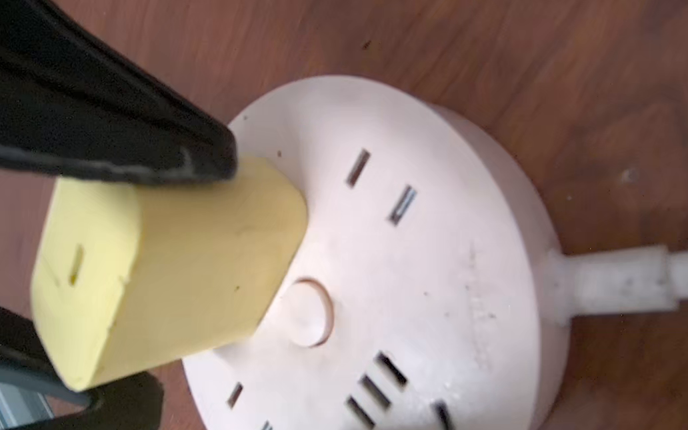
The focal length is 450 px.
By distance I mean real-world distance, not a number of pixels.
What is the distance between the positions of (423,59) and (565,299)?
0.062 m

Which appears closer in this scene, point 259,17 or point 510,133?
point 510,133

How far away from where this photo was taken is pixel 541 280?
0.258 ft

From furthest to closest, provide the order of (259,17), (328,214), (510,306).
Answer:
1. (259,17)
2. (328,214)
3. (510,306)

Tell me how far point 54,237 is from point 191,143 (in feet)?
0.107

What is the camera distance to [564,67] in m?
0.095

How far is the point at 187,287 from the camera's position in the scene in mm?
84

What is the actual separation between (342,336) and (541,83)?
0.066 metres

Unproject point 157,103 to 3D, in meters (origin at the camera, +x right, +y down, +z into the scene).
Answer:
(-0.031, -0.017, 0.076)

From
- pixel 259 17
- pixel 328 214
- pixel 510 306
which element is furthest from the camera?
pixel 259 17

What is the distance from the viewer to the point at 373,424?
89 mm

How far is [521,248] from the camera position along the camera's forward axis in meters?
0.076

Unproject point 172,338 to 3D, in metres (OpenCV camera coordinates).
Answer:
(-0.035, 0.023, 0.089)

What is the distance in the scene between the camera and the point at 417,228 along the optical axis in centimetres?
8.6

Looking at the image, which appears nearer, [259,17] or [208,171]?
[208,171]

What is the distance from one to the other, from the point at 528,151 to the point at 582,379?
0.047 metres

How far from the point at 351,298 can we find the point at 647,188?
0.061 metres

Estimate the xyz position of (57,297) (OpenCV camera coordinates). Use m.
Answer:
(-0.055, 0.015, 0.085)

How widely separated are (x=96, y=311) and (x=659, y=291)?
10.1cm

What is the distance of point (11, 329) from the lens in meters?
0.101

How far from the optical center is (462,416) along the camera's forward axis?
3.15 inches

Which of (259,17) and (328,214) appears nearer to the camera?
(328,214)

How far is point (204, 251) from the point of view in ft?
0.270
